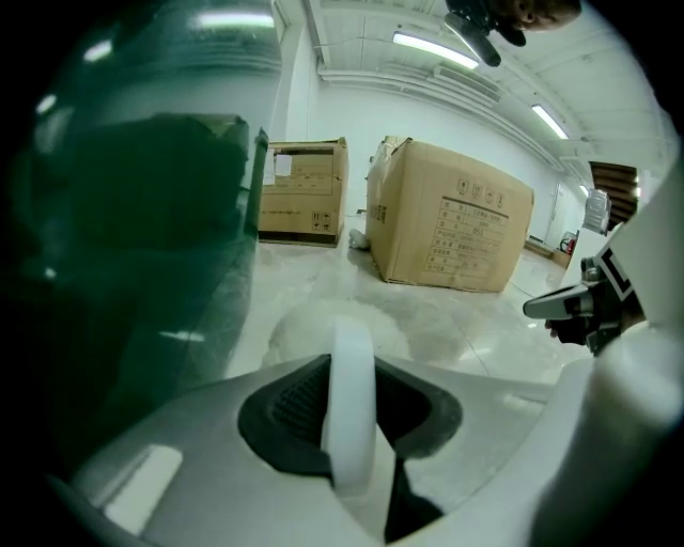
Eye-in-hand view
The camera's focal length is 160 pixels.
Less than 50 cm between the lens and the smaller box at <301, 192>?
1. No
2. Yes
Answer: 1
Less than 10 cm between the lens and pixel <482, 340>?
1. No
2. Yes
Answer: 1
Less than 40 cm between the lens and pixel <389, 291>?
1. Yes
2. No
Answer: 2
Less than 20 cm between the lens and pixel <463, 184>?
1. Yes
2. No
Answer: 2
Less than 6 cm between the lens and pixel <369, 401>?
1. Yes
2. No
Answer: 2
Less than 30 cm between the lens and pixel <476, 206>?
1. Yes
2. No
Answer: 2
